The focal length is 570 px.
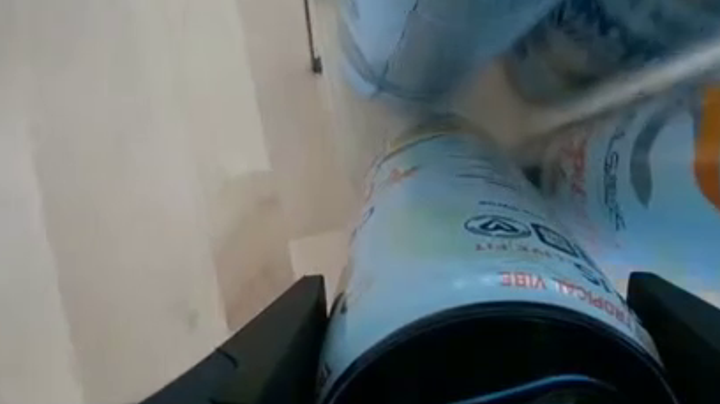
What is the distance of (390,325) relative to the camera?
0.076 metres

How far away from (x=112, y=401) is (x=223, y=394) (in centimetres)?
33.9

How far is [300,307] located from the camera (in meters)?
0.094

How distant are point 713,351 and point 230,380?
63 mm

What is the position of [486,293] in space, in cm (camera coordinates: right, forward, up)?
(1.7, 7.5, -1.2)

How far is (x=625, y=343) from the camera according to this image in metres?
0.071

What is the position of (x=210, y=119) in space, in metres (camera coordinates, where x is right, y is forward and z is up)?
(-0.092, 0.373, 0.052)

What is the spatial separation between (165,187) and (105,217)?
40 millimetres

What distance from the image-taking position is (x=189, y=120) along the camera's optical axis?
372 mm

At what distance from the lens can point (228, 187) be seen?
1.219ft

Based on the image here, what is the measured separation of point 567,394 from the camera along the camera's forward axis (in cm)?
7.2

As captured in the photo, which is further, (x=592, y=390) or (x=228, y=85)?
(x=228, y=85)

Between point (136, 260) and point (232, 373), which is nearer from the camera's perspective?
point (232, 373)

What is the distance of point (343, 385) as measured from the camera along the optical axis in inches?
2.92

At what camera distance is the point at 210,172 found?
371 millimetres

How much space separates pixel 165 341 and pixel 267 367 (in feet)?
1.039

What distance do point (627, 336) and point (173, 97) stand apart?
1.133ft

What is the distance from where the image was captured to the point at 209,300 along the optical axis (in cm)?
36.8

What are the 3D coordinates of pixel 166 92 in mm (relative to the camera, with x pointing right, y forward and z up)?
(-119, 372, 68)

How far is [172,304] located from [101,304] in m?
0.041

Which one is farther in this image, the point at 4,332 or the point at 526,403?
the point at 4,332
